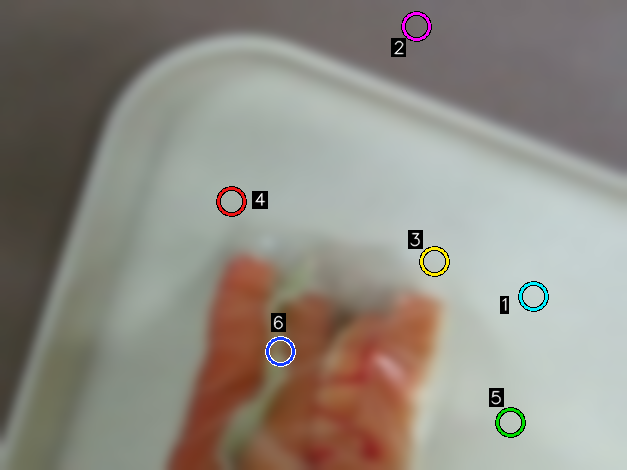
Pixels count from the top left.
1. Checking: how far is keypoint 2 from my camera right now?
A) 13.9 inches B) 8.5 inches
B
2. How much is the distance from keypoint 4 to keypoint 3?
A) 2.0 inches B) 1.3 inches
A
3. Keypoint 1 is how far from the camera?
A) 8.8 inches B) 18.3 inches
A
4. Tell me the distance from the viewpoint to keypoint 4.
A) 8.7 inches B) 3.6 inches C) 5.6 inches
A
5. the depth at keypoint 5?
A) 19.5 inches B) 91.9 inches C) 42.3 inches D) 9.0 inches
D
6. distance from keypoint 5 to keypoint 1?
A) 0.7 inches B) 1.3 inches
B
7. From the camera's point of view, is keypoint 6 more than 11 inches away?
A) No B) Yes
A
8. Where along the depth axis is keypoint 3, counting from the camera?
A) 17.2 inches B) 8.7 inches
B
